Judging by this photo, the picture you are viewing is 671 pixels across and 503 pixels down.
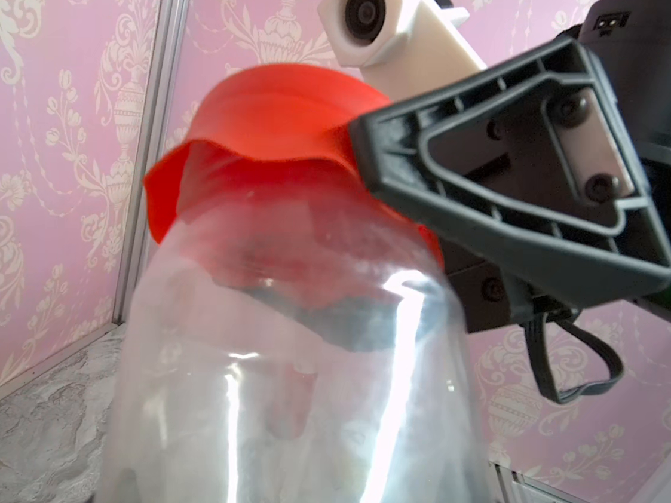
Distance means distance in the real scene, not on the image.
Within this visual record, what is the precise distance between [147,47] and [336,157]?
72.7 centimetres

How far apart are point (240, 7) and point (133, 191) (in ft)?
1.184

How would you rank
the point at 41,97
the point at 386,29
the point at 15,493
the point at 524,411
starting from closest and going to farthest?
the point at 386,29
the point at 15,493
the point at 41,97
the point at 524,411

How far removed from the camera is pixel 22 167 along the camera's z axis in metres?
0.486

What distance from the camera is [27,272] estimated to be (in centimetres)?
53.9

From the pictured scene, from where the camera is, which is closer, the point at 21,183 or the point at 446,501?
the point at 446,501

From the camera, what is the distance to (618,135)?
10.6 cm

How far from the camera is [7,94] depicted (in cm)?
43.9

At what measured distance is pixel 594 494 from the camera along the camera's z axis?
0.749 m

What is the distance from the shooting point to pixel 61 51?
19.39 inches

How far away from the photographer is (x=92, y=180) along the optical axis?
2.032 feet

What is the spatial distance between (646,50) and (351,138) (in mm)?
159

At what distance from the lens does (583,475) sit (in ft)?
2.442

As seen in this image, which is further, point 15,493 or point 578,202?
point 15,493

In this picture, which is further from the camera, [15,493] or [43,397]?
[43,397]

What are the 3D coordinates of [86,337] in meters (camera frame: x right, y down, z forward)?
(-0.462, 0.149, 0.694)

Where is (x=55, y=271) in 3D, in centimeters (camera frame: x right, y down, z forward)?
(-44.9, 3.0, 59.5)

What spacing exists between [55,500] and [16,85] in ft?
1.516

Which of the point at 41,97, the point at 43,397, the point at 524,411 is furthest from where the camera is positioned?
the point at 524,411

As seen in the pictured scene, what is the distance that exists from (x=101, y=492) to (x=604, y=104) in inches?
5.24

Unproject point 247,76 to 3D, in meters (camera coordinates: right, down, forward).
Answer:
(-0.021, -0.038, 0.091)

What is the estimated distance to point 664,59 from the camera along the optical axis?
0.561 feet

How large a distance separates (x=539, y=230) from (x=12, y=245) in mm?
638
